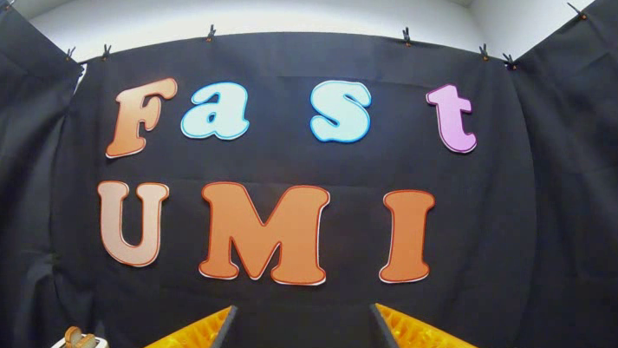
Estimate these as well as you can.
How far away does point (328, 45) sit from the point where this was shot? 96.8 cm
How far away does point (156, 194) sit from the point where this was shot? 79.2 cm
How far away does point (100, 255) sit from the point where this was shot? 75.5 cm
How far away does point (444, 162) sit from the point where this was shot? 82.9 cm
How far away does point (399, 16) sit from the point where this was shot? 152.7 cm
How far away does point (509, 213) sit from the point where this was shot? 76.7 cm
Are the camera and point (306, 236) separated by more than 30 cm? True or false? true
